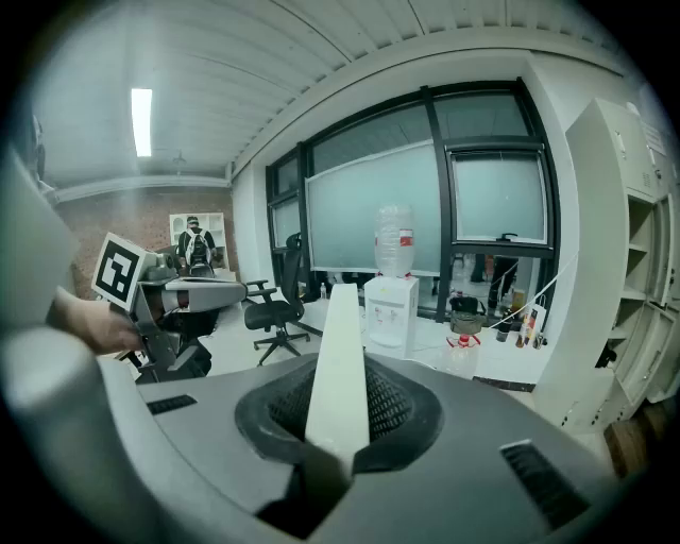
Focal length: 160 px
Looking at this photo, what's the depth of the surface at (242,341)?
about 67.6 in
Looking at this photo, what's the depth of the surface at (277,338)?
about 61.0 in
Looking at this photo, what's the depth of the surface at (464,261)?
about 48.5 in
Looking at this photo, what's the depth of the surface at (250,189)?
about 91.2 in
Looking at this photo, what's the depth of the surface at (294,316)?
about 58.6 in
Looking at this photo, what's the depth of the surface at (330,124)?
about 60.9 in
